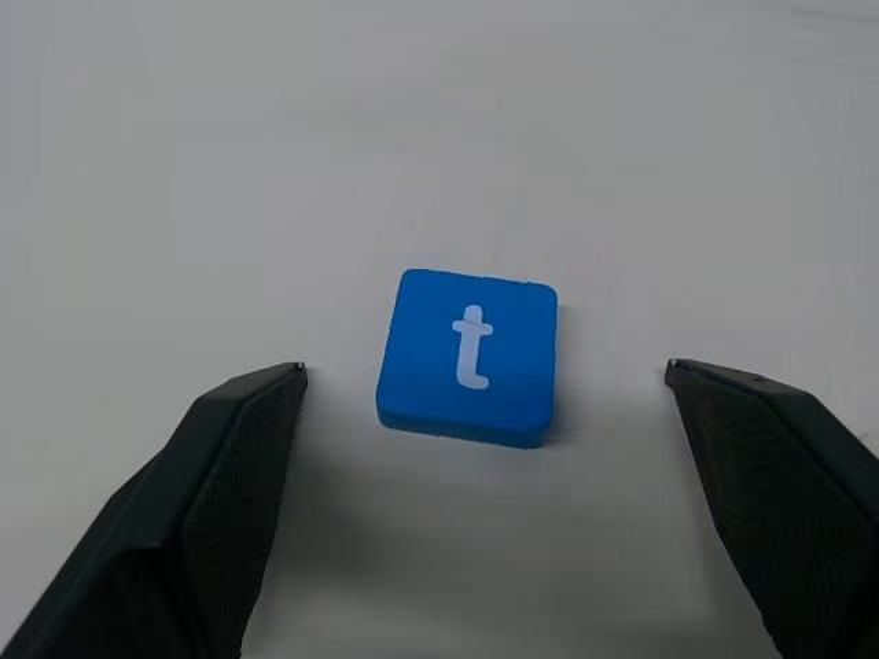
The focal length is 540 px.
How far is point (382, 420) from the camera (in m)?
0.10
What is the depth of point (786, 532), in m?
0.07
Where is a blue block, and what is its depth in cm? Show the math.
Location: (469, 370)
Opposite edges: (388, 344), (554, 369)
Size in the image = sqrt((554 - 388)^2 + (369 - 344)^2) = 168 px
Real size: about 2.9 cm
Depth = focal length * real size / size in the image = 540 * 2.9 / 168 = 9.3 cm
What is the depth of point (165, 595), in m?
0.06
